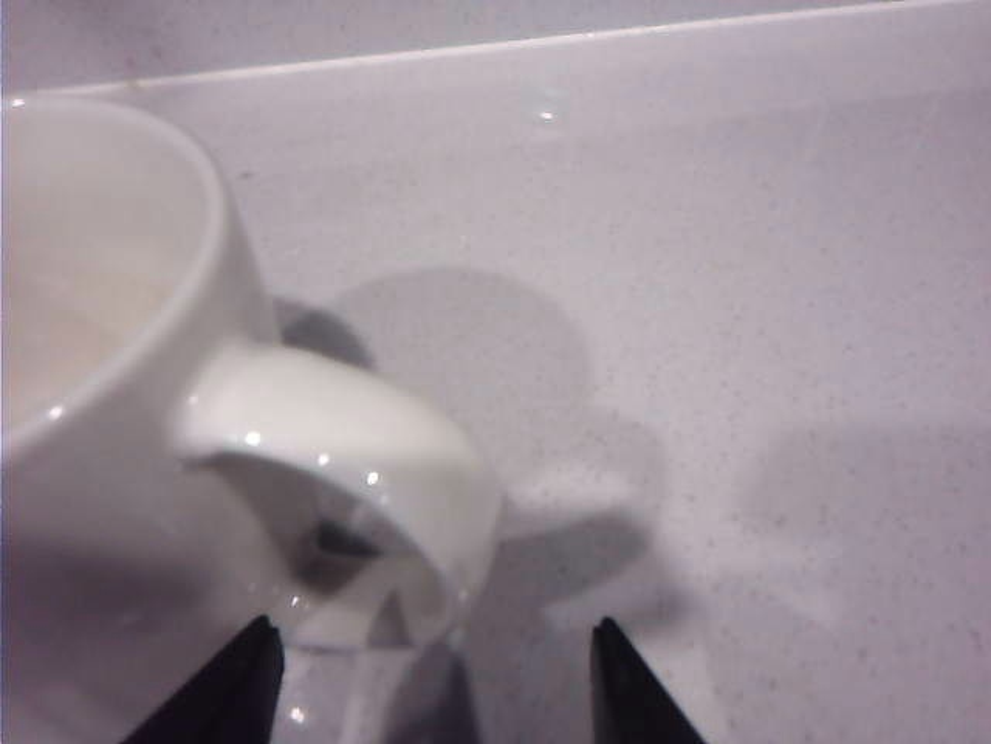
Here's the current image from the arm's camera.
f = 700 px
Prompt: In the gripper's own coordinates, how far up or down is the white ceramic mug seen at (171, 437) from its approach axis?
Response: Up by 0.028 m

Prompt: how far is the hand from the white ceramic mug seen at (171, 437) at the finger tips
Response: Approx. 0.044 m

